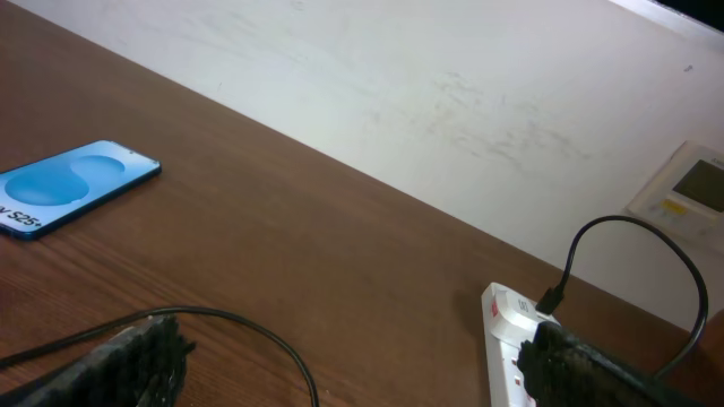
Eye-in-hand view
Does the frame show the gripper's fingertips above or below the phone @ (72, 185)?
below

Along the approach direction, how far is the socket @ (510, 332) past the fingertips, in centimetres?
about 19.8 centimetres

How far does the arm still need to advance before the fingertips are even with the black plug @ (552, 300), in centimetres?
about 22.4 centimetres

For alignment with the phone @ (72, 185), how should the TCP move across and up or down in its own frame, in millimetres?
261 millimetres left / 52 millimetres down

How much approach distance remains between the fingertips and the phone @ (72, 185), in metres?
about 0.232 metres

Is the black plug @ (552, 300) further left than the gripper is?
no

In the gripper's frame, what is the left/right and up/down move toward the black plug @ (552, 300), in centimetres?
19.4 centimetres right / 17.1 centimetres down

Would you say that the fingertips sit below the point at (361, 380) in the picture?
no

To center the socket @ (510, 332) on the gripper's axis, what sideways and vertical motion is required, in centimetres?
14.5 centimetres right / 19.0 centimetres down

